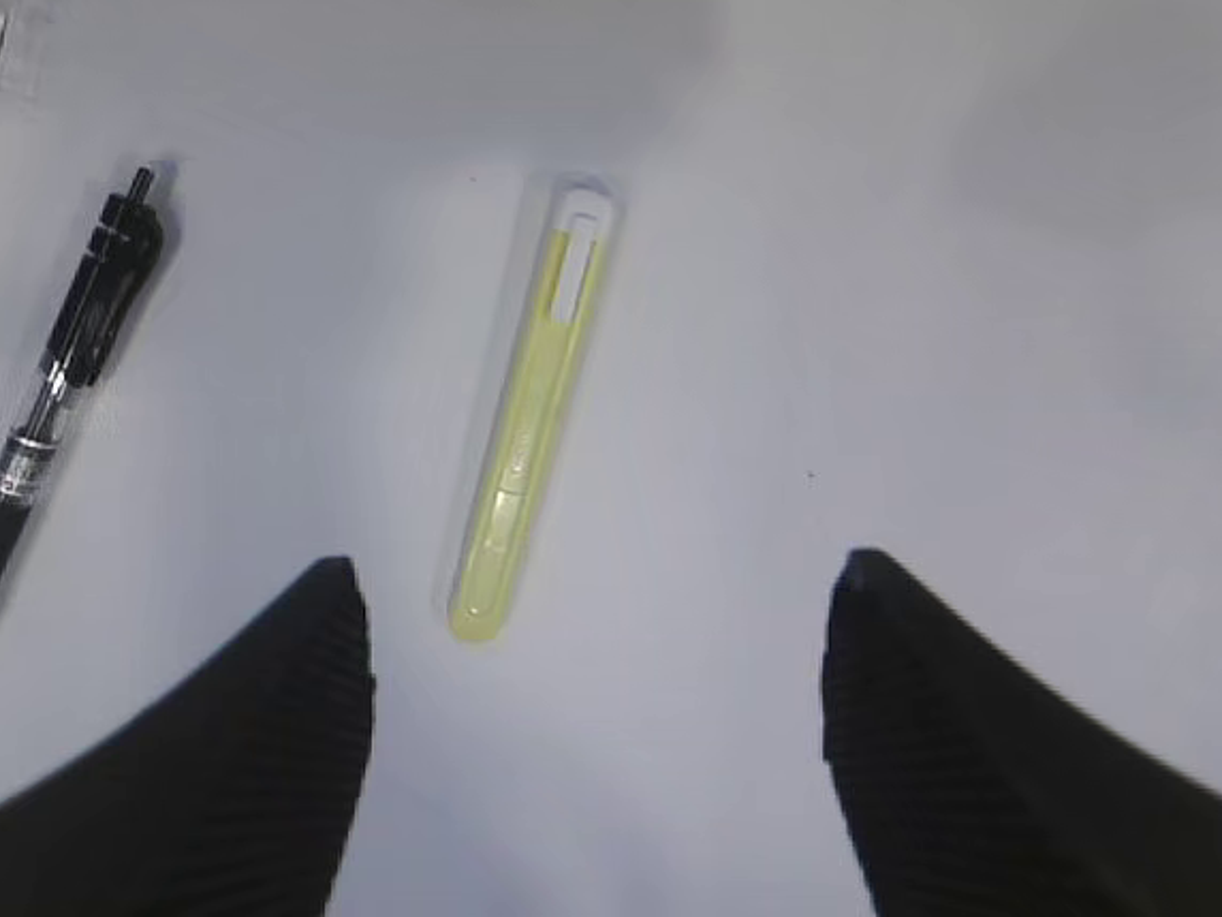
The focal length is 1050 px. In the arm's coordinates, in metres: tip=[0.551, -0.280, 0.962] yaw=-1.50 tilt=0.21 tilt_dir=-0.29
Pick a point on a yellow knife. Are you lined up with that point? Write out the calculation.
Yellow knife: pixel (530, 437)
Where the gripper would land: (535, 320)
Gap right in the picture ≈ -0.001 m
Gap up in the picture ≈ -0.032 m
Picture right, in the arm's axes = (cos(yaw), sin(yaw)) = (cos(-1.50), sin(-1.50)) = (0.071, -0.997)
Picture up, in the arm's axes = (-sin(yaw), cos(yaw)) = (0.997, 0.071)
Move = gap right * picture right + gap up * picture up = -0.001 * (0.071, -0.997) + (-0.032) * (0.997, 0.071) = (-0.032, -0.001) m
New position = tip + move = (0.551, -0.280) + (-0.032, -0.001) = (0.519, -0.281) m
Length of the move = sqrt((-0.032)^2 + (-0.001)^2) = 0.032 m
Lined up (within 0.02 m)? 0.032 >= 0.02, so no
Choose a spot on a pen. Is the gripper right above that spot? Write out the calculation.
Pen: pixel (54, 415)
Where the gripper would land: (535, 320)
Gap right in the picture ≈ -0.123 m
Gap up in the picture ≈ -0.022 m
Picture right, in the arm's axes = (cos(yaw), sin(yaw)) = (cos(-1.50), sin(-1.50)) = (0.071, -0.997)
Picture up, in the arm's axes = (-sin(yaw), cos(yaw)) = (0.997, 0.071)
Move = gap right * picture right + gap up * picture up = -0.123 * (0.071, -0.997) + (-0.022) * (0.997, 0.071) = (-0.031, 0.121) m
New position = tip + move = (0.551, -0.280) + (-0.031, 0.121) = (0.520, -0.159) m
Length of the move = sqrt((-0.031)^2 + 0.121^2) = 0.125 m
Lined up (within 0.02 m)? 0.125 >= 0.02, so no
